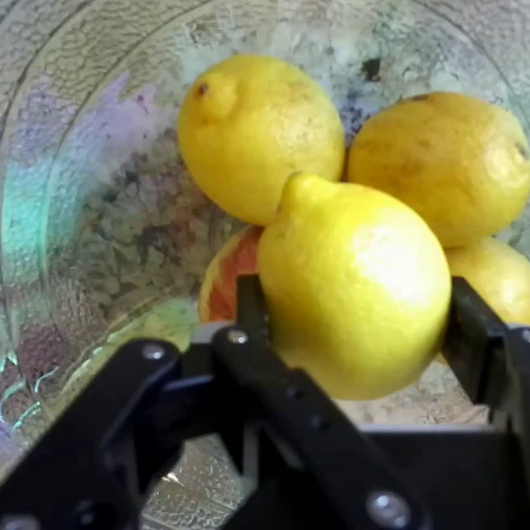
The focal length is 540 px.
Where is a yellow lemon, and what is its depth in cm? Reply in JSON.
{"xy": [439, 152], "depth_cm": 17.8}
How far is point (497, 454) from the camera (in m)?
0.091
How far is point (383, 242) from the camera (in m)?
0.148
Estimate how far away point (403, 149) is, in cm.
18.5
